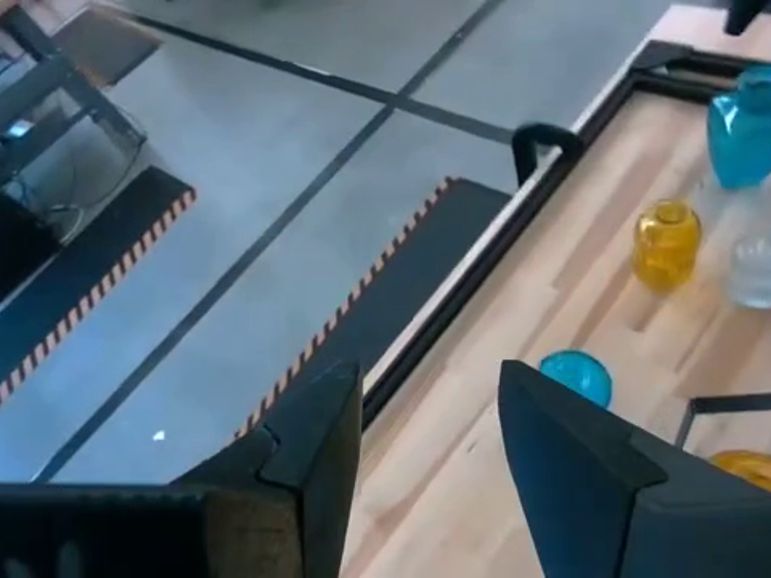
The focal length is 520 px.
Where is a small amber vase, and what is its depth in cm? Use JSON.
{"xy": [667, 232], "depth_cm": 50.1}
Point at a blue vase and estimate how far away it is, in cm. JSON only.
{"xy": [752, 113], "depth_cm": 52.2}
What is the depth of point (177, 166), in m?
2.602
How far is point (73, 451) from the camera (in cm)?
185.3
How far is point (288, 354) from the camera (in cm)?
177.1
